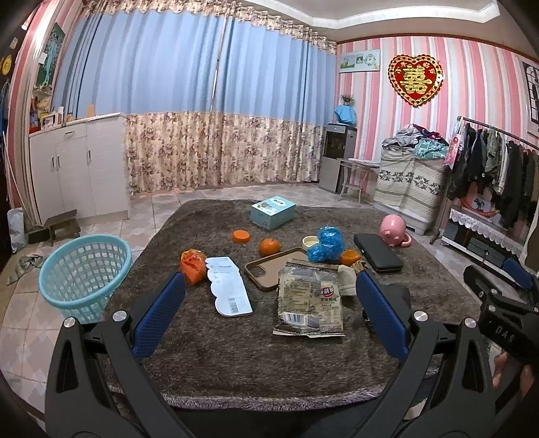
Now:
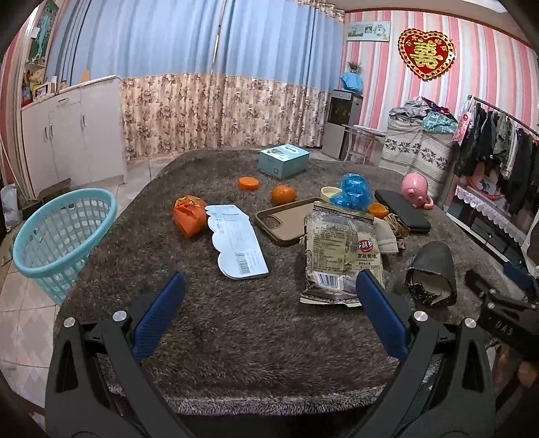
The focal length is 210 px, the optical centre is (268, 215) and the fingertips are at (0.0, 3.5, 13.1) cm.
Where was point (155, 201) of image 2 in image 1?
[164, 252]
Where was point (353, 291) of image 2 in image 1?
[315, 326]
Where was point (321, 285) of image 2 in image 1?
[288, 321]
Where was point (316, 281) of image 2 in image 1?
[285, 319]
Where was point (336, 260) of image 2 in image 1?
[302, 303]
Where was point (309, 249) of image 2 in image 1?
[280, 296]
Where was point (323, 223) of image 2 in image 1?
[292, 276]
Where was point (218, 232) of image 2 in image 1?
[215, 282]
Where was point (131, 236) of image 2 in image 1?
[147, 282]
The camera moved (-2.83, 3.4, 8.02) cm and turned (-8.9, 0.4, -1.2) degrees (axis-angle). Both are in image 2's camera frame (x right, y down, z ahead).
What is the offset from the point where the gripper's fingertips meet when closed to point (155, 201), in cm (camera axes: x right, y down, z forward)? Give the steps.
Same point in image 1: (164, 252)
Lens distortion: too large to triangulate
Depth by eye ≈ 31.3 cm
Right of the camera ≈ -19.0 cm
Down from the camera ≈ -2.3 cm
Offset = (right, down, depth) - fingertips = (-19.0, -2.3, 31.3) - (0.0, 3.5, 13.1) = (-19.0, -5.8, 18.2) cm
Between the fingers? no
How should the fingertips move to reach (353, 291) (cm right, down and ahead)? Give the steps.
Same point in image 1: (315, 326)
Lens distortion: too large to triangulate
Depth by eye ≈ 19.3 cm
Right of the camera ≈ 8.8 cm
Down from the camera ≈ 7.9 cm
Offset = (right, down, depth) - fingertips = (8.8, 7.9, 19.3) - (0.0, 3.5, 13.1) = (8.8, 4.4, 6.2) cm
Between the fingers? no
